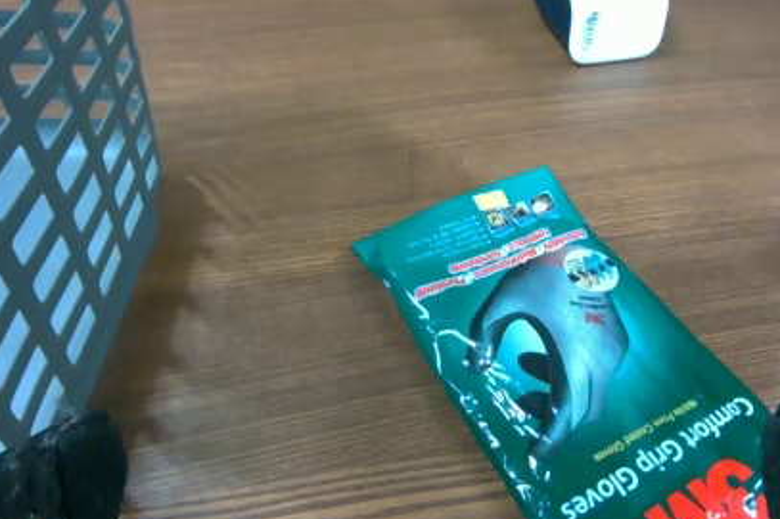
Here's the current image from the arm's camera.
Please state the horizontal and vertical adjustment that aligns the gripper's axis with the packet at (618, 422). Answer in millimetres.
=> 80 to the right, then 139 down
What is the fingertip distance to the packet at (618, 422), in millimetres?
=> 218
